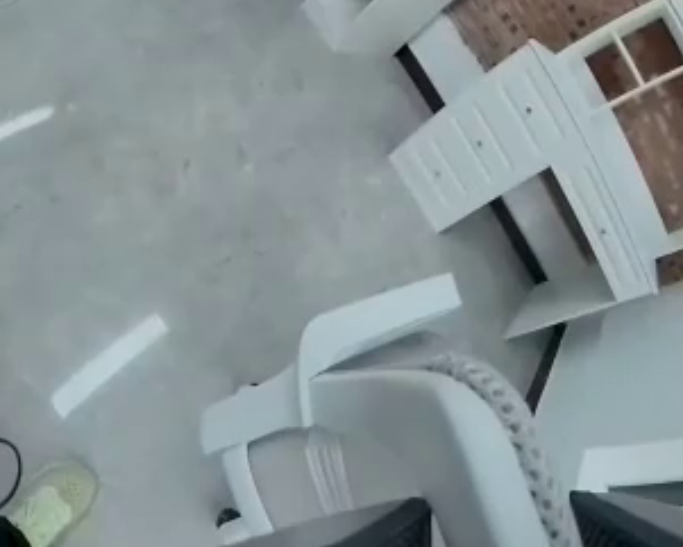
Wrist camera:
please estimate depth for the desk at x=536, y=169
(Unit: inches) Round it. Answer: 41
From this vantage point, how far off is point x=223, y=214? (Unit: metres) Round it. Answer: 1.02
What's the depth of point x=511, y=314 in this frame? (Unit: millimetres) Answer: 1547
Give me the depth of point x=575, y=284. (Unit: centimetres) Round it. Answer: 141
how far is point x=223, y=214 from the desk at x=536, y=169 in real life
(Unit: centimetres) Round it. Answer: 99
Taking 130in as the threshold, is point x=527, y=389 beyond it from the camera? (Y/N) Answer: N
